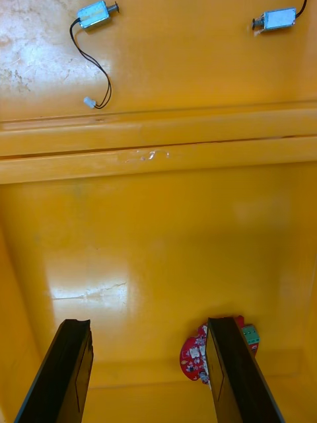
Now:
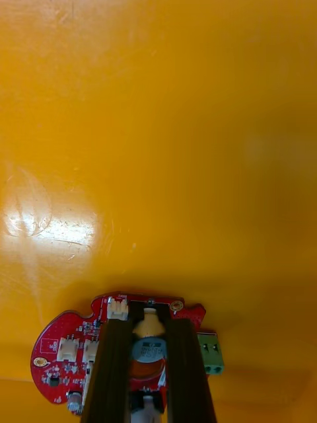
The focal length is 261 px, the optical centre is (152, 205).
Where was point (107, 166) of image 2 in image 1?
[201, 273]
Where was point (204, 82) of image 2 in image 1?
[230, 245]
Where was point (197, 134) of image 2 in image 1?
[230, 259]
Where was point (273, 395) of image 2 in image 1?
[287, 367]
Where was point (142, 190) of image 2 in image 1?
[213, 279]
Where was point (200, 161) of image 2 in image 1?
[232, 267]
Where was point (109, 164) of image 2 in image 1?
[202, 272]
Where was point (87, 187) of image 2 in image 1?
[194, 281]
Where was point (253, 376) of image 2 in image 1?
[274, 356]
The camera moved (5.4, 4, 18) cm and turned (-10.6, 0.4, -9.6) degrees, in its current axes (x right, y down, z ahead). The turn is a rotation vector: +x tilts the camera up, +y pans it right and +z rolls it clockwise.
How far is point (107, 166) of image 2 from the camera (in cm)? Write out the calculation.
Match in image 1: (201, 273)
Lens distortion: small
With the camera's turn undone = (201, 273) rotated by (10.6, -0.4, 9.6) degrees = (190, 230)
Shift in x = 190 − 107 = 83 px
Pixels from centre = 190 − 152 = 38 px
Depth = (focal length × move right − pixels from centre × move ahead) ÷ shift = (261 × 5.4 − 38 × 18) ÷ 83 = (1409.4 − 684) ÷ 83 = 725.4 ÷ 83 = 8.7 cm
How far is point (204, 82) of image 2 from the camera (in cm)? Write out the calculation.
Match in image 1: (230, 245)
Lens distortion: small
With the camera's turn undone = (230, 245) rotated by (10.6, -0.4, 9.6) degrees = (223, 209)
Shift in y = 209 − 82 = 127 px
Pixels from centre = 209 − 205 = 4 px
Depth = (focal length × move down − pixels from centre × move ahead) ÷ shift = (261 × 4 − 4 × 18) ÷ 127 = (1044 − 72) ÷ 127 = 972 ÷ 127 = 7.7 cm
